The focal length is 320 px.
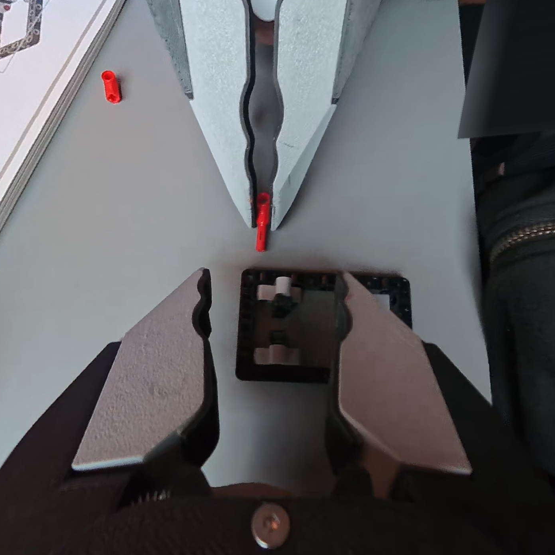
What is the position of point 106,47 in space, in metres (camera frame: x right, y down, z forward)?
(-0.107, -0.143, 0.213)

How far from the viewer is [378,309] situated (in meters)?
0.11

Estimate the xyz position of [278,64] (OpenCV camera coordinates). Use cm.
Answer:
(0.0, -8.5, 13.6)

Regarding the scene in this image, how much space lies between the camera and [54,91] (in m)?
0.19

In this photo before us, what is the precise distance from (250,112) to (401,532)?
214mm

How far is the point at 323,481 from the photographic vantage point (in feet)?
0.47

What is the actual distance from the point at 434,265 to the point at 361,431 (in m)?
0.14

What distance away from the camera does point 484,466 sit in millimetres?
59

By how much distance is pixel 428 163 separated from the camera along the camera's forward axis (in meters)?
0.20

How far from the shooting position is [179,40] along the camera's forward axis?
135 millimetres

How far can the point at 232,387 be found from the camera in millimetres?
154

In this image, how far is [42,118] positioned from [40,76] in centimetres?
3.0

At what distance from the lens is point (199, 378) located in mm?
78

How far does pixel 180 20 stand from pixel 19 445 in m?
0.15

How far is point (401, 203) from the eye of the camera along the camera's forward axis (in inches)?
7.63

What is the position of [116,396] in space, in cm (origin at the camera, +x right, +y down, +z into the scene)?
(-3.8, 2.9, 7.3)

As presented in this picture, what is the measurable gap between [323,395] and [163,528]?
0.390 feet

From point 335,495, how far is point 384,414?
22 mm
